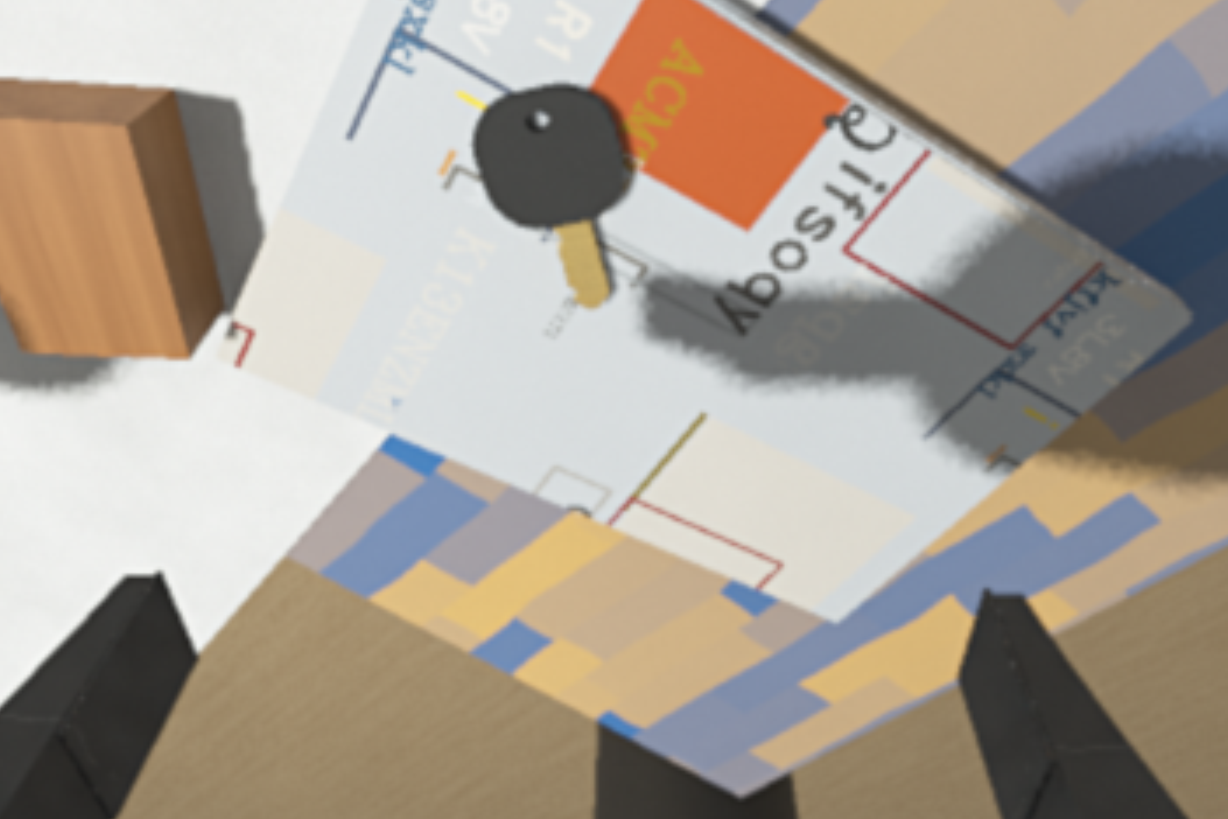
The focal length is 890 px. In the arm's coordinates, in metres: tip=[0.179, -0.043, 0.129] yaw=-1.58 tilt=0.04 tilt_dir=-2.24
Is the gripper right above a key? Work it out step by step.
Key: at (554, 173)
Where the gripper would land: (595, 253)
Error right in the picture ≈ -0.007 m
Error up in the picture ≈ 0.017 m
Picture right, in the arm's axes = (cos(yaw), sin(yaw)) = (cos(-1.58), sin(-1.58)) = (-0.009, -1.000)
Picture up, in the arm's axes = (-sin(yaw), cos(yaw)) = (1.000, -0.009)
Move = error right · picture right + error up · picture up = -0.007 · (-0.009, -1.000) + 0.017 · (1.000, -0.009) = (0.017, 0.007) m
Target = tip + move = (0.179, -0.043) + (0.017, 0.007) = (0.196, -0.036) m
Distance to move = √(0.017² + 0.007²) = 0.018 m
Lined up (within 0.02 m)? 0.018 < 0.02, so yes
